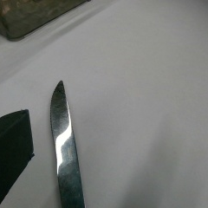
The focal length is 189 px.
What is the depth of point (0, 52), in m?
0.190
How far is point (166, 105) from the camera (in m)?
0.169
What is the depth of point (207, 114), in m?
0.167
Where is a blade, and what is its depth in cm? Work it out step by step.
Position in the image: (63, 143)
Endpoints: (55, 146), (75, 143)
Size in the image = √((75 − 55)² + (146 − 143)²) = 20 px
Physical size ≈ 1.4 cm
Depth = focal length × physical size ÷ size in the image = 189 × 1.4 ÷ 20 = 13.2 cm
